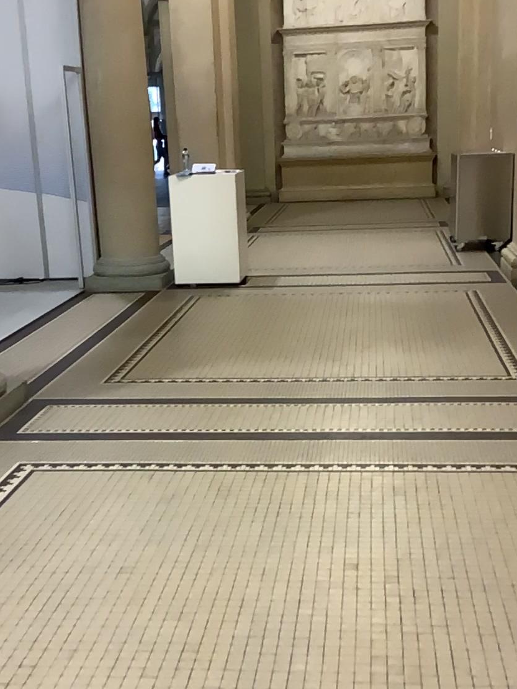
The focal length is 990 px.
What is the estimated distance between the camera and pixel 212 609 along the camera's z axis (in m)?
3.04

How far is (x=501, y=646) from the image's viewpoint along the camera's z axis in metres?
2.74

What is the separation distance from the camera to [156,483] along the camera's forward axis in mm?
4125

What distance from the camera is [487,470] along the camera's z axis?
407 centimetres

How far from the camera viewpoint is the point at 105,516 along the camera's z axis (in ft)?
12.5

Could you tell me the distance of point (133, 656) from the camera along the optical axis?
109 inches

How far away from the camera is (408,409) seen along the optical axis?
4.72m

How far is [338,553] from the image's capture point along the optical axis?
3385 millimetres

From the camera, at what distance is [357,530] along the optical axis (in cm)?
357
